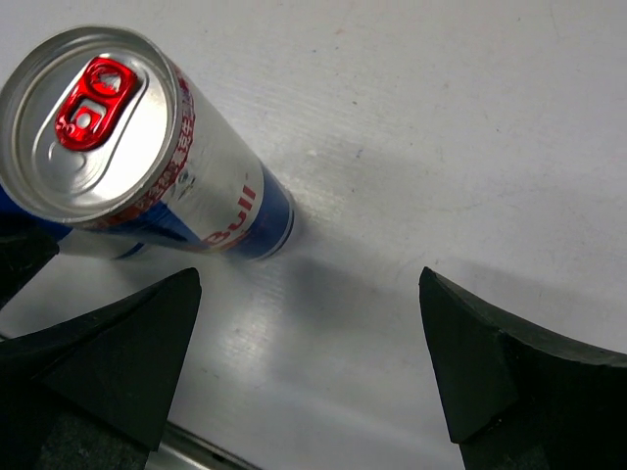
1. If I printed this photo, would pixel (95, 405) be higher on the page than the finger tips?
No
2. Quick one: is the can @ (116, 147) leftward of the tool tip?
Yes
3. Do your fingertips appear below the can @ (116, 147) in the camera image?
Yes
